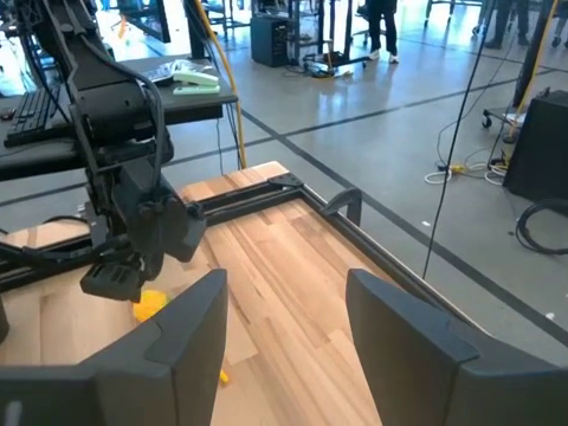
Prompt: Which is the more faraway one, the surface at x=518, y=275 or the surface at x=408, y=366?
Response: the surface at x=518, y=275

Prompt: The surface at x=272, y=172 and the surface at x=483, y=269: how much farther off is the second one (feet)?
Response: approx. 3.1 ft

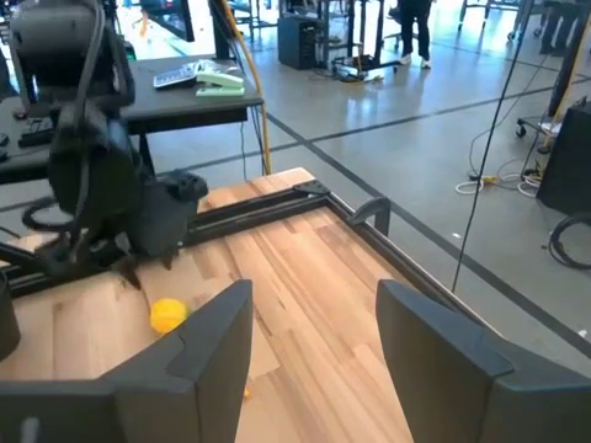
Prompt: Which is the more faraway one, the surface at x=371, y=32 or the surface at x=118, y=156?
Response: the surface at x=371, y=32

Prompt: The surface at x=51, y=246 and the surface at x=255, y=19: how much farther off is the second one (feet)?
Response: approx. 18.2 ft

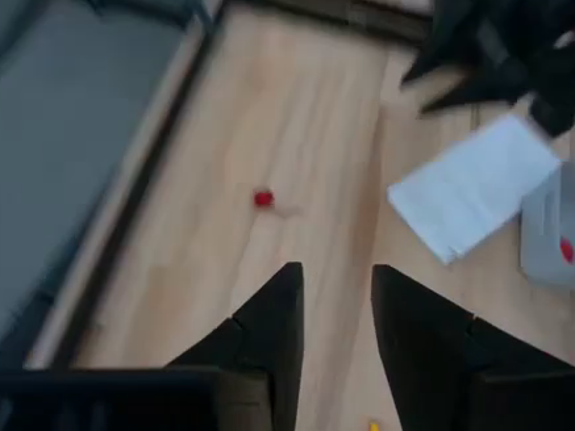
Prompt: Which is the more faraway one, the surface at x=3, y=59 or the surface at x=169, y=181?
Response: the surface at x=3, y=59

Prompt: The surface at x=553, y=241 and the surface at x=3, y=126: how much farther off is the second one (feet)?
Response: approx. 3.5 ft

